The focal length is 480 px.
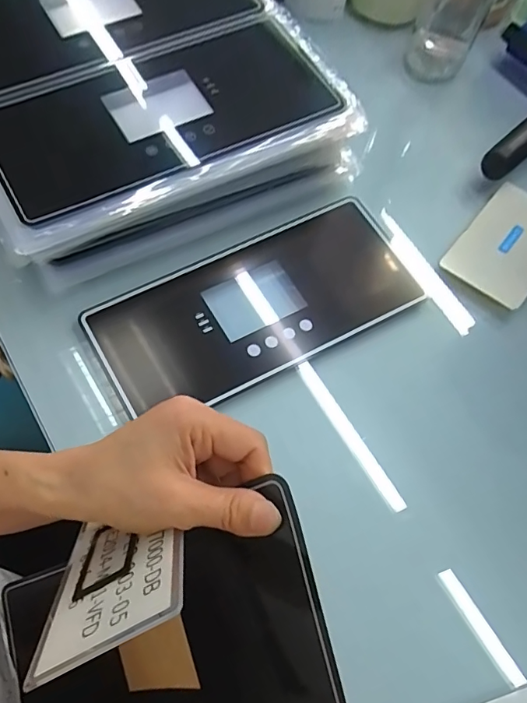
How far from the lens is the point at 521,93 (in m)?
0.685

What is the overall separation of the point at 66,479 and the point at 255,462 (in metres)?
0.096

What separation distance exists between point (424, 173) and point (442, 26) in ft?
0.568

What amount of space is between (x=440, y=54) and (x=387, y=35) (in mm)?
73

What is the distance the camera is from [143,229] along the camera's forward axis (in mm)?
442

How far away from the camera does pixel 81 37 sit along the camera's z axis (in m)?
0.472

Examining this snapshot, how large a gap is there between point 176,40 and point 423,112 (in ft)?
1.126

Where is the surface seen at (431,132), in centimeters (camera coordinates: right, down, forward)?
(19.7, -25.1, 72.0)

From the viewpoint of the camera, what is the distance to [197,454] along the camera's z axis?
233 mm

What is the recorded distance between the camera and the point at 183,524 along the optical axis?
215mm

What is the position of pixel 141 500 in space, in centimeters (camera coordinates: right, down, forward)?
(-6.0, 7.4, 21.0)

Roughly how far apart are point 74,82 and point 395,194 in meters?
0.464

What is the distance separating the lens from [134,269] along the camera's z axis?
0.435 m

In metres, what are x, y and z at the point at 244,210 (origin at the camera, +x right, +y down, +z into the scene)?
(-0.027, -0.114, 0.476)

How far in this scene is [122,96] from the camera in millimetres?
446

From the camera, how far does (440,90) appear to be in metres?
0.687

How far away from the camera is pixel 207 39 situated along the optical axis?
498 millimetres
